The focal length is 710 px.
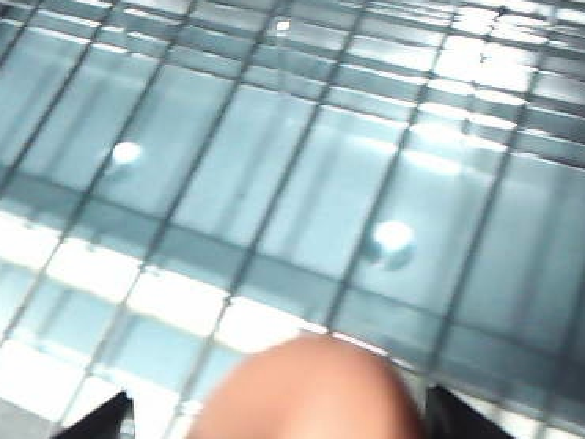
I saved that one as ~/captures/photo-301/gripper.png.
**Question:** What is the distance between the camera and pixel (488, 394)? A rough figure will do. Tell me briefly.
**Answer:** About 173 mm from the camera.

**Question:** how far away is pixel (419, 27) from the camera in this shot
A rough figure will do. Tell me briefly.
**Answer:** Pixel (419, 27) sits about 230 mm away.

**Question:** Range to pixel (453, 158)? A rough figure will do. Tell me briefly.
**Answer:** About 231 mm.

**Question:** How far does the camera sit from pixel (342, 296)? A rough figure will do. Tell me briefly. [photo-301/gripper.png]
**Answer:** The depth is 207 mm.

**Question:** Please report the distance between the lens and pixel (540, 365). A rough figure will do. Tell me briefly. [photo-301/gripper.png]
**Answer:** Its depth is about 193 mm.

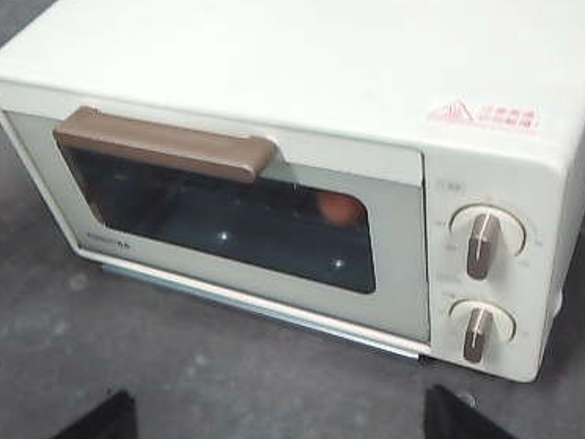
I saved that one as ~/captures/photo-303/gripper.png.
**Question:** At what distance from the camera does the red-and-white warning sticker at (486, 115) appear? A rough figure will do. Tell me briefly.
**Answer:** I'd estimate 339 mm.

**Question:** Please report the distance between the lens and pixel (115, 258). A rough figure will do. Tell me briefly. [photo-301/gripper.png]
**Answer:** 209 mm.

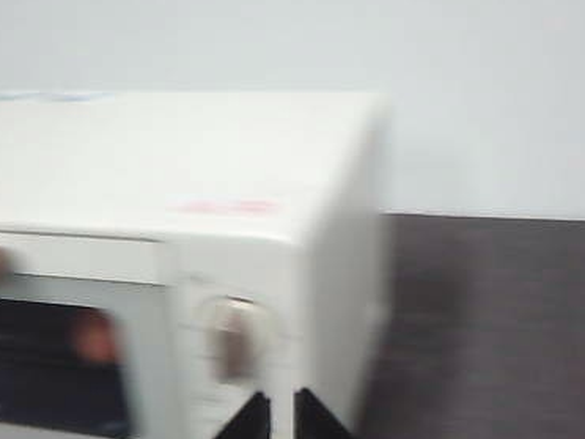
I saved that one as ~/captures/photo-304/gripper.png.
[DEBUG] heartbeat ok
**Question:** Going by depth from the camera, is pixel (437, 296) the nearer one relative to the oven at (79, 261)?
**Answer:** No.

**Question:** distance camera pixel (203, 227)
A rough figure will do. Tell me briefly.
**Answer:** Roughly 308 mm.

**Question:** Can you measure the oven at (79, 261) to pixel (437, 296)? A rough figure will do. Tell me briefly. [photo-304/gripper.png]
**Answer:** Estimated: 364 mm.

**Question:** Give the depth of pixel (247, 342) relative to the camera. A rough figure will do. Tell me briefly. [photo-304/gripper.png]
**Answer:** It's roughly 314 mm from the lens.

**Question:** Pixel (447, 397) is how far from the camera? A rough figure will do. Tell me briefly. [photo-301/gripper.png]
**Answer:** I'd say 116 mm.

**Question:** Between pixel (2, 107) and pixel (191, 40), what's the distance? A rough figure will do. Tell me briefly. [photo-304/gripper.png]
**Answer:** It's about 276 mm.

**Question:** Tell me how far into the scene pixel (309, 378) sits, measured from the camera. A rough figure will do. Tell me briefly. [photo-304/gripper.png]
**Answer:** It's roughly 325 mm from the lens.

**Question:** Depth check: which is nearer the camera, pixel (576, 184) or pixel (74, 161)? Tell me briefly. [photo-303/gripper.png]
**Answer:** That would be pixel (576, 184).

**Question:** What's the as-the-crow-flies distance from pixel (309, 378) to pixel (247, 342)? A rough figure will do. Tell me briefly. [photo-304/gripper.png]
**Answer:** ~35 mm

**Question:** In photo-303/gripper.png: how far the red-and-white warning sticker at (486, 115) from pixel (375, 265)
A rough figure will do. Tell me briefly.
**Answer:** My estimate is 119 mm.

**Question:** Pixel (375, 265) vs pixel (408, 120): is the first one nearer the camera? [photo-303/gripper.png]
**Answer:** No.

